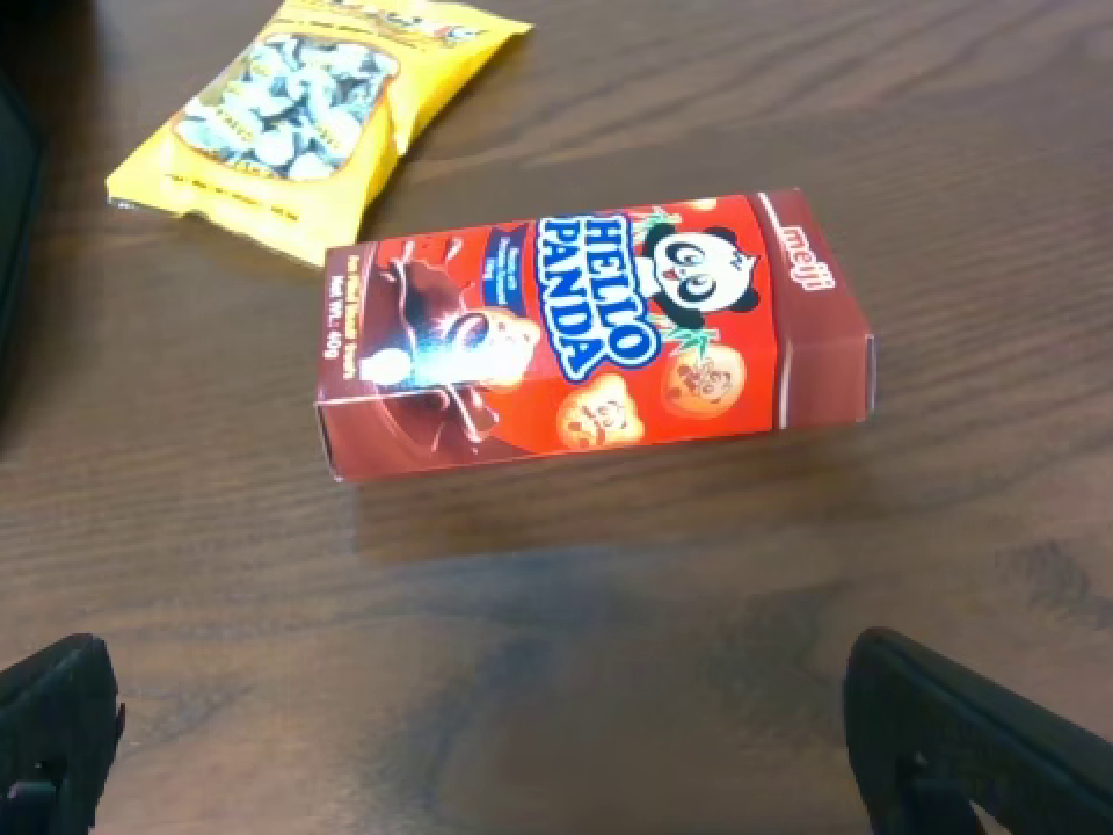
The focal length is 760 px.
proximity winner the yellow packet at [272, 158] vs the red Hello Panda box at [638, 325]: The red Hello Panda box.
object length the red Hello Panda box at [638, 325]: 0.137 m.
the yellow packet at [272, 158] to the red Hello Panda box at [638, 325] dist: 0.163 m.
